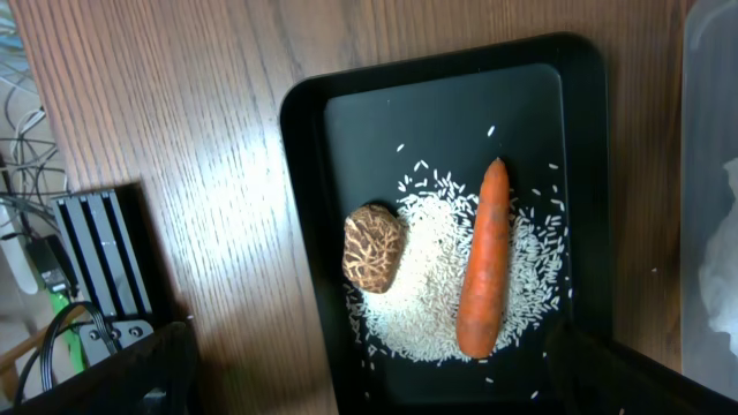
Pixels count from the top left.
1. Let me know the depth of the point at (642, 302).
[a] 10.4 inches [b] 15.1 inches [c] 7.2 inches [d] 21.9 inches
a
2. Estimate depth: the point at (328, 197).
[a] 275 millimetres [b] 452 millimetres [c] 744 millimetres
a
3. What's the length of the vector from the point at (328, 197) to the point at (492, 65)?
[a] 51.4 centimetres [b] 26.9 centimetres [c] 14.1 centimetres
c
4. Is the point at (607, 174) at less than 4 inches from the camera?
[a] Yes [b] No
b
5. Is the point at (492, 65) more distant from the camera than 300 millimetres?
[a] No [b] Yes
a
